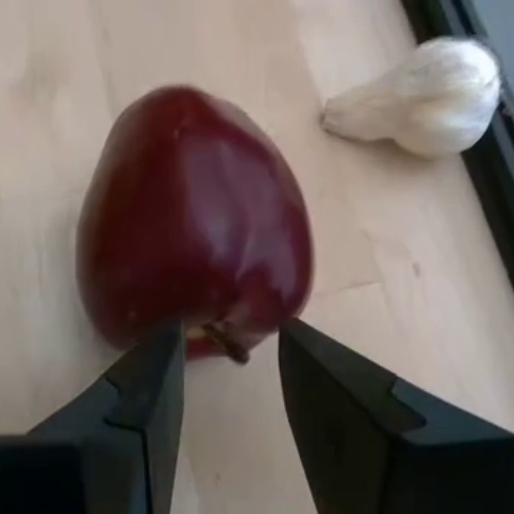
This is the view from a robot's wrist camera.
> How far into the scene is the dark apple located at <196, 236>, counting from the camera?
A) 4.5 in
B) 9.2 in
A
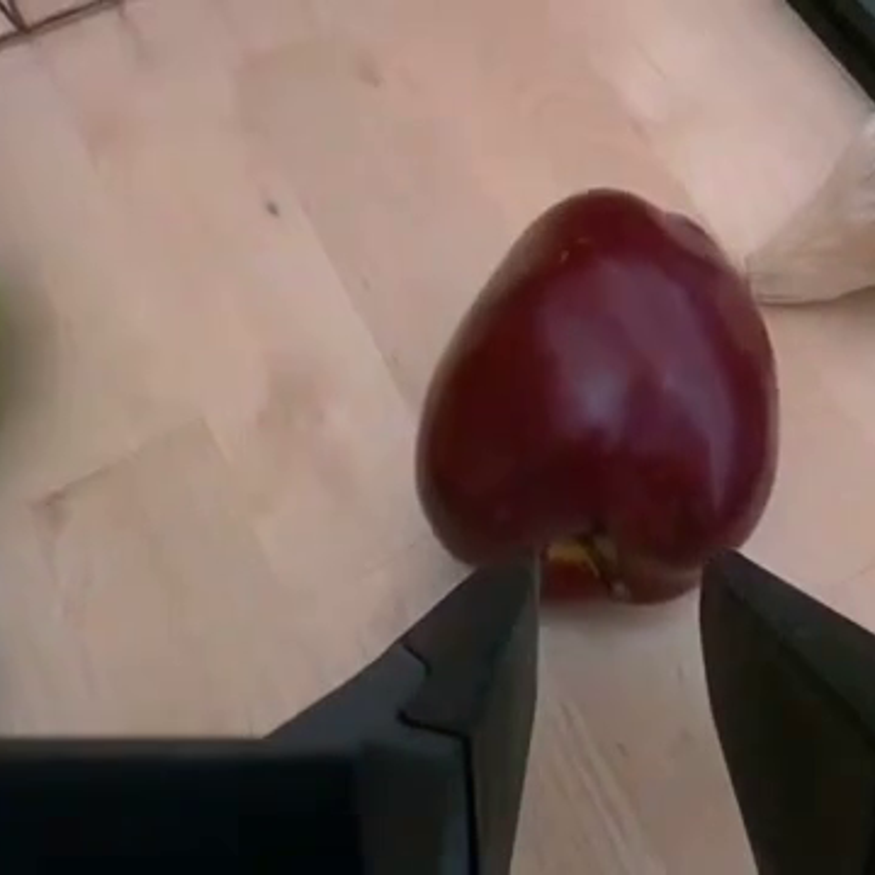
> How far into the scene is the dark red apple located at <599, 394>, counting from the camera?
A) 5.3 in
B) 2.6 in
A
